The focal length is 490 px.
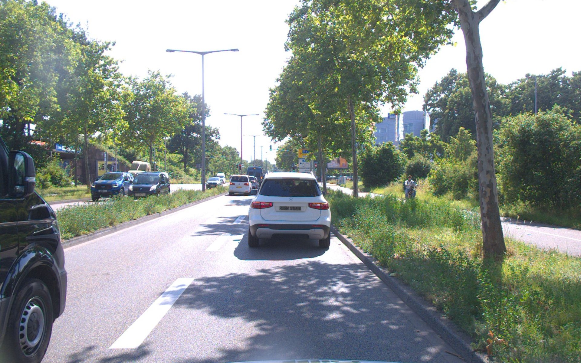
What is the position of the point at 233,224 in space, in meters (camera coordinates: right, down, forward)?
(-2.02, 1.43, 15.94)

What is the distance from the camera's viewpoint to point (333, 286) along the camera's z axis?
7011 mm

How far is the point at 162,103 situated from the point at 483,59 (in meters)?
47.2

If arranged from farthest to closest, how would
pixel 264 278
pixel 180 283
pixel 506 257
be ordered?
pixel 506 257 → pixel 264 278 → pixel 180 283

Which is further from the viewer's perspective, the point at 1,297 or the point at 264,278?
the point at 264,278

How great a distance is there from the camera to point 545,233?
13930mm

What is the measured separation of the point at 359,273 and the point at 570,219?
11939 mm

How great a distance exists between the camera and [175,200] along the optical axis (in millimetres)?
23357

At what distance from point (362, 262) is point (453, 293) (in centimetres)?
346

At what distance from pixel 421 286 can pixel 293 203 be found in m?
4.48

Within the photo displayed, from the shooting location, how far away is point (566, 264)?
26.3 feet

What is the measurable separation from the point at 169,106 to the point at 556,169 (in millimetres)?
44013

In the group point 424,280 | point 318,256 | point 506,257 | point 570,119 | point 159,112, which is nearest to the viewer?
point 424,280

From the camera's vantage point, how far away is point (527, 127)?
19.4 m

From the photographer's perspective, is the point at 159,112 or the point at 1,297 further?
the point at 159,112

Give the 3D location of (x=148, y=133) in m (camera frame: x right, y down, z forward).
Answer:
(-17.01, -4.93, 56.47)

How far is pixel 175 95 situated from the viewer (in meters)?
57.4

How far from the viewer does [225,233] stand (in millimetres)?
13311

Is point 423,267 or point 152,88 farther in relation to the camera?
point 152,88

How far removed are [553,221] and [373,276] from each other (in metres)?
12.1

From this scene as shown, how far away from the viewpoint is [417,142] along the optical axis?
64900mm

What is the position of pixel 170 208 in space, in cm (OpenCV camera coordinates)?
(-526, 122, 2061)

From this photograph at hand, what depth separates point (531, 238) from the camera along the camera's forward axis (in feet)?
40.8
